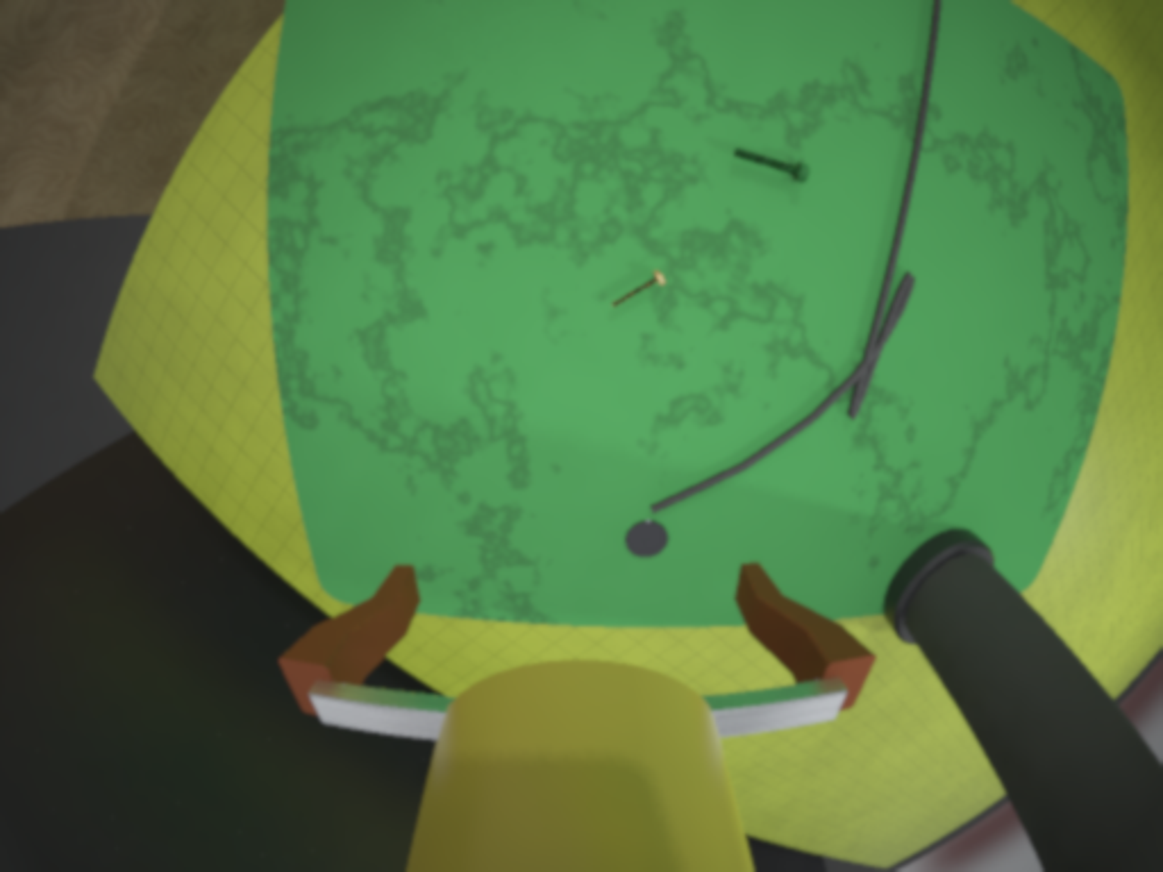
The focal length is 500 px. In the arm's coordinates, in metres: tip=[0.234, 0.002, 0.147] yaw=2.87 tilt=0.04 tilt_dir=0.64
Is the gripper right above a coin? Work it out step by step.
Coin: pixel (646, 539)
Going straight down, the gripper lands at: (581, 454)
Offset right in the image ≈ 0.034 m
Offset up in the image ≈ -0.049 m
Image right, in the arm's axes = (cos(yaw), sin(yaw)) = (cos(2.87), sin(2.87)) = (-0.963, 0.268)
Image up, in the arm's axes = (-sin(yaw), cos(yaw)) = (-0.268, -0.963)
Move = offset right · image right + offset up · image up = 0.034 · (-0.963, 0.268) + (-0.049) · (-0.268, -0.963) = (-0.020, 0.056) m
Target = tip + move = (0.234, 0.002) + (-0.020, 0.056) = (0.214, 0.058) m
Length of the move = √((-0.020)² + 0.056²) = 0.059 m
Lined up (within 0.02 m)? 0.059 ≥ 0.02, so no
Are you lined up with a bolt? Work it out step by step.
Bolt: pixel (639, 289)
Going straight down, the gripper lands at: (581, 454)
Offset right in the image ≈ 0.025 m
Offset up in the image ≈ 0.081 m
Image right, in the arm's axes = (cos(yaw), sin(yaw)) = (cos(2.87), sin(2.87)) = (-0.963, 0.268)
Image up, in the arm's axes = (-sin(yaw), cos(yaw)) = (-0.268, -0.963)
Move = offset right · image right + offset up · image up = 0.025 · (-0.963, 0.268) + 0.081 · (-0.268, -0.963) = (-0.046, -0.071) m
Target = tip + move = (0.234, 0.002) + (-0.046, -0.071) = (0.188, -0.069) m
Length of the move = √((-0.046)² + (-0.071)²) = 0.085 m
Lined up (within 0.02 m)? 0.085 ≥ 0.02, so no
